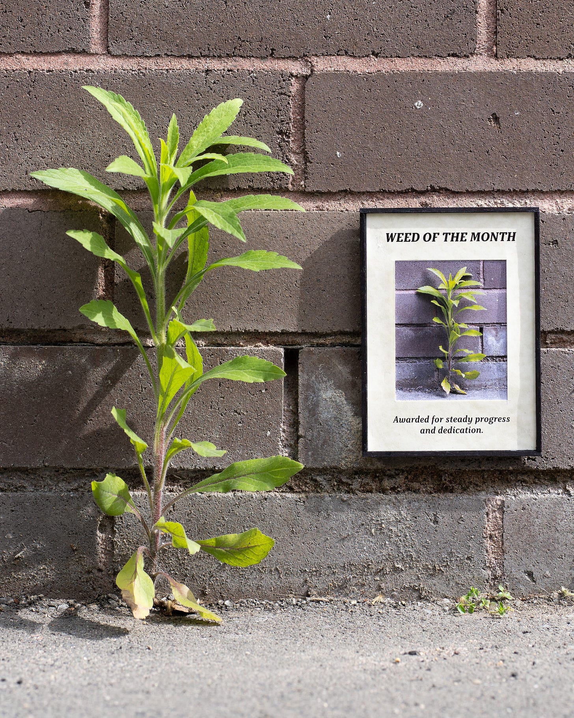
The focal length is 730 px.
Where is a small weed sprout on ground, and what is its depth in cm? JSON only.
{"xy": [175, 331], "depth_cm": 37.4}
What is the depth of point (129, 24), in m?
0.42
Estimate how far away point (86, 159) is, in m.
0.42
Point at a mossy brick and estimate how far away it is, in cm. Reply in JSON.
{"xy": [329, 543], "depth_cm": 42.1}
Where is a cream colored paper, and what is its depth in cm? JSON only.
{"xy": [385, 333], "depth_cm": 42.3}
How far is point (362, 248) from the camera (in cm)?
42.1
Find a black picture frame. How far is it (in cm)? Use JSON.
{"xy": [537, 321], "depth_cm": 42.3}
